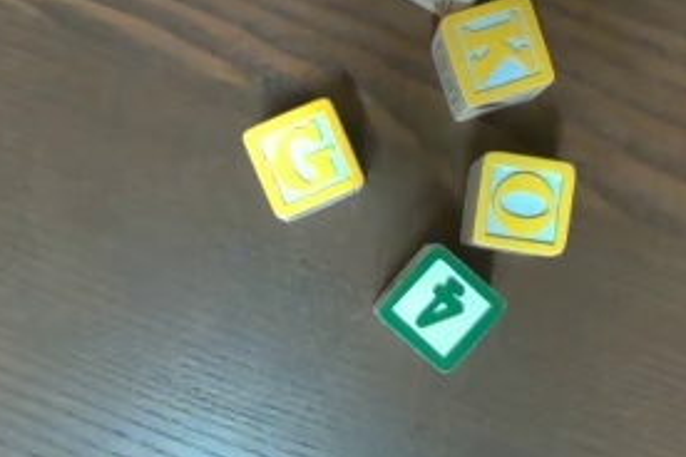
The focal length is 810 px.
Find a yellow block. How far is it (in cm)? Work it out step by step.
Location: (301, 152)
Edge pixels: (285, 115), (323, 207)
Apparent size = sqrt((323 - 285)^2 + (207 - 115)^2) = 100 px
Physical size: about 3.1 cm
Distance = focal length * physical size / apparent size = 810 * 3.1 / 100 = 25.1 cm
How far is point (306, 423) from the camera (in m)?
0.28
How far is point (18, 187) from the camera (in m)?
0.28
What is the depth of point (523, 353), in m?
0.28
